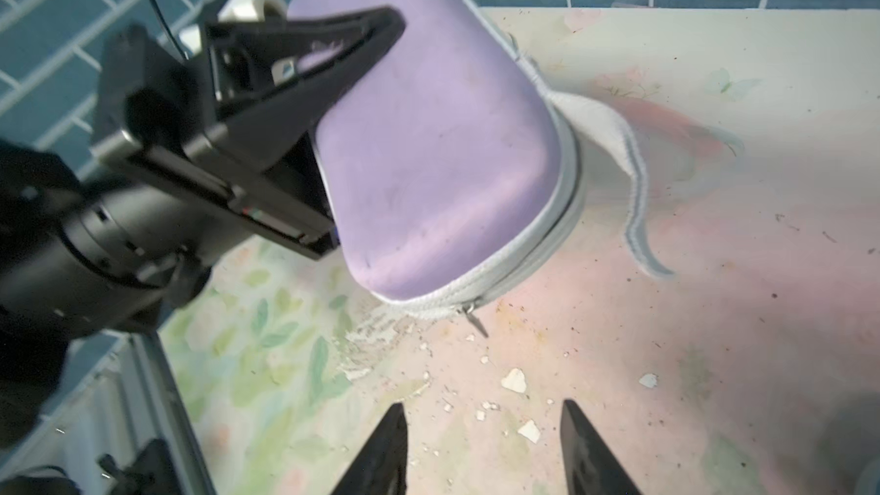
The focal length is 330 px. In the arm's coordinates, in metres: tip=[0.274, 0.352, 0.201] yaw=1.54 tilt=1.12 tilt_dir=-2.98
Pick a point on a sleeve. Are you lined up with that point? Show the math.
Sleeve: pixel (437, 151)
Where the gripper would land if lowered vertically: (573, 452)
Error right in the image ≈ 0.000 m
Error up in the image ≈ 0.066 m
Image right, in the arm's axes = (cos(yaw), sin(yaw)) = (cos(1.54), sin(1.54)) = (0.031, 1.000)
Image up, in the arm's axes = (-sin(yaw), cos(yaw)) = (-1.000, 0.031)
Move = error right × image right + error up × image up = 0.000 × (0.031, 1.000) + 0.066 × (-1.000, 0.031) = (-0.066, 0.002) m
New position = tip + move = (0.274, 0.352) + (-0.066, 0.002) = (0.208, 0.354) m
Distance to move = √((-0.066)² + 0.002²) = 0.066 m
Lined up (within 0.02 m)? 0.066 ≥ 0.02, so no
